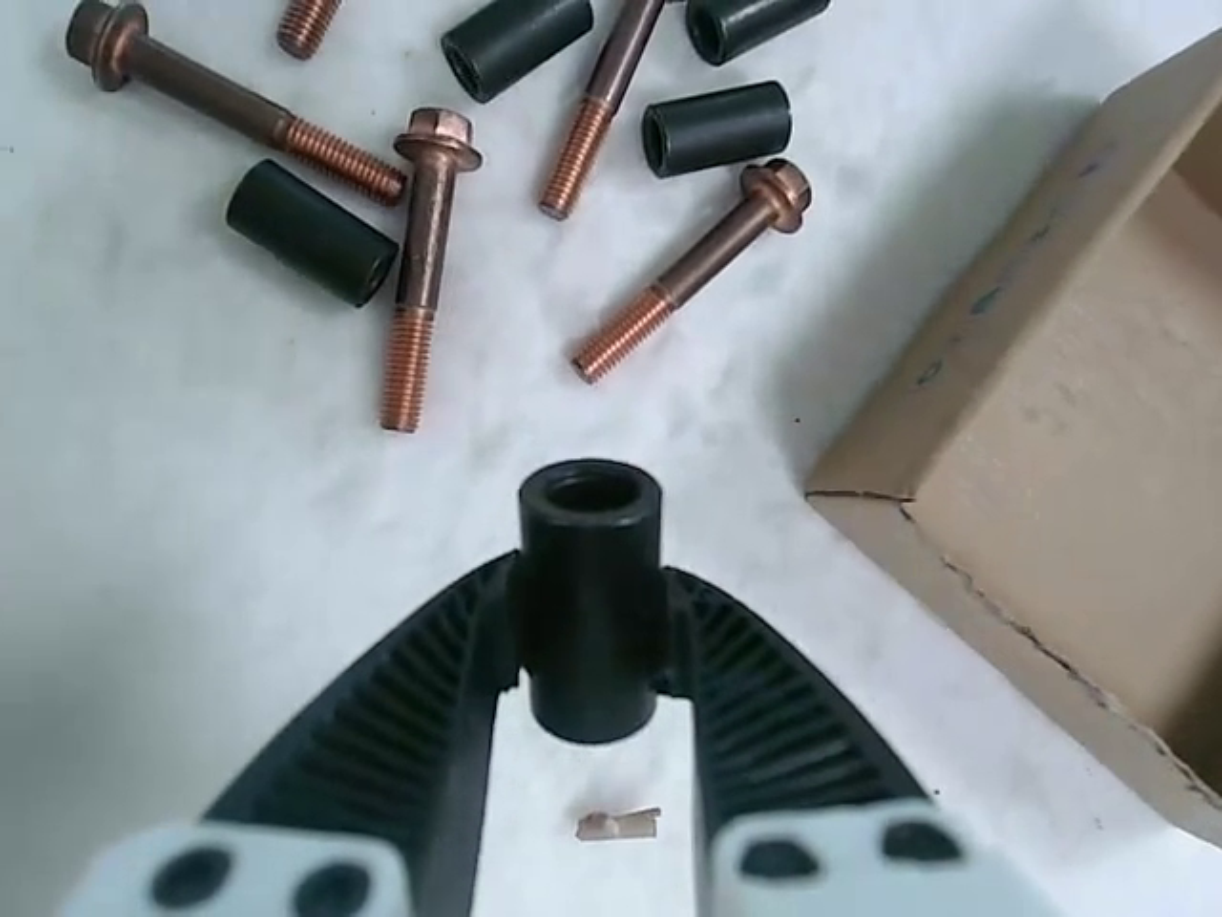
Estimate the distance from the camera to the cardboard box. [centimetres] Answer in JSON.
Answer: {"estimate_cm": 24.4}
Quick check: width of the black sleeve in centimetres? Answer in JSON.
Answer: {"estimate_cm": 2.3}
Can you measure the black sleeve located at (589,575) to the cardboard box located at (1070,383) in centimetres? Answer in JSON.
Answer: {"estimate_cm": 18.5}
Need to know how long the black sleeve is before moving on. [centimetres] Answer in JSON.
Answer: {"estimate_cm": 4.3}
